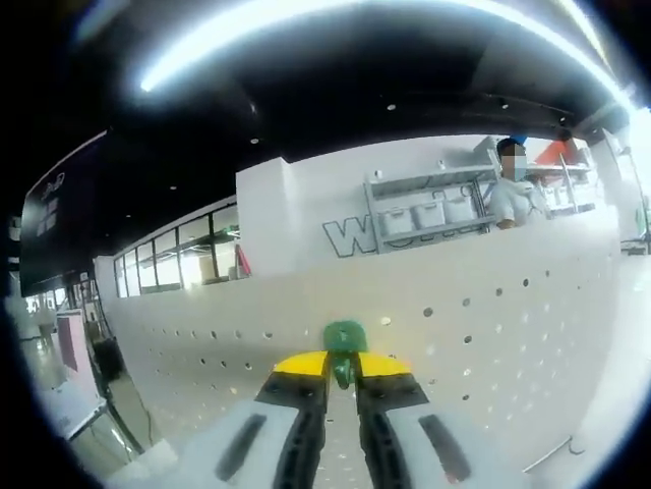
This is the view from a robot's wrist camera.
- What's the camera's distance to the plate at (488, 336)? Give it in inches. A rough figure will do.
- approximately 4 in
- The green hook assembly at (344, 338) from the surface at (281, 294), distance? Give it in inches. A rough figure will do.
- approximately 2 in
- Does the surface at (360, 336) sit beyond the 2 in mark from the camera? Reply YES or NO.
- YES
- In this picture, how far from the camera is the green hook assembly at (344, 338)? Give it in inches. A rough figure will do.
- approximately 5 in
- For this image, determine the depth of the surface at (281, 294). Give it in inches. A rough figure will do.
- approximately 5 in
